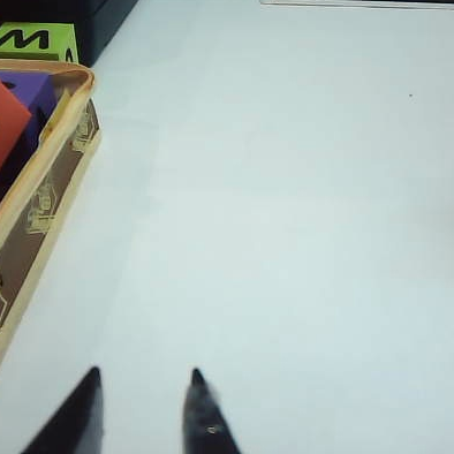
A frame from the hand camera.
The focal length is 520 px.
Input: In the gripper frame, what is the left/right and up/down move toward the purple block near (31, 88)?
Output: It's 9.0 cm to the left and 2.3 cm down in the gripper's frame.
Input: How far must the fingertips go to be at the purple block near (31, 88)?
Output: It measures 24.7 cm.
